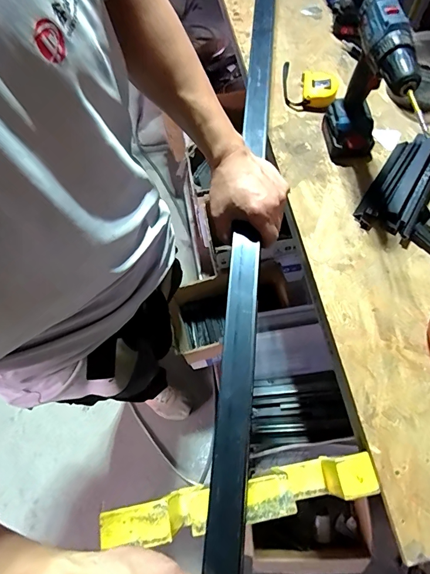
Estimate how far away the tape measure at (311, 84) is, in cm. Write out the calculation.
Edge pixels: (282, 85), (339, 85)
True size ≈ 10.9 cm
Apparent size = 339 − 282 = 57 px
Focal length ≈ 360 px
Depth = focal length × true size ÷ apparent size = 360 × 10.9 ÷ 57 = 68.8 cm
